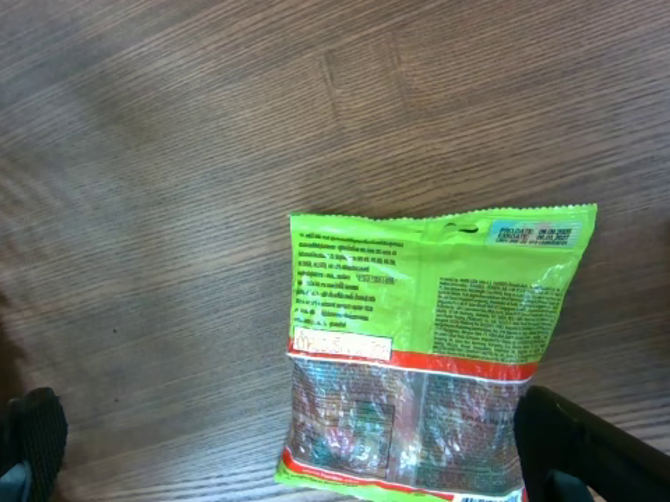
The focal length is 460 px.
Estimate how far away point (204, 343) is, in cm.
27.0
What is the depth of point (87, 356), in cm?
28.2
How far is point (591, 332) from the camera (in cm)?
24.0
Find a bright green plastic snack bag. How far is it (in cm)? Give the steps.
Position in the image: (426, 304)
Edge pixels: (289, 342), (540, 355)
Apparent span = sqrt((540 - 289)**2 + (355 - 342)**2) = 251 px
Physical span ~ 12.3 cm
Distance from the camera = focal length * physical span / apparent span = 460 * 12.3 / 251 = 22.5 cm
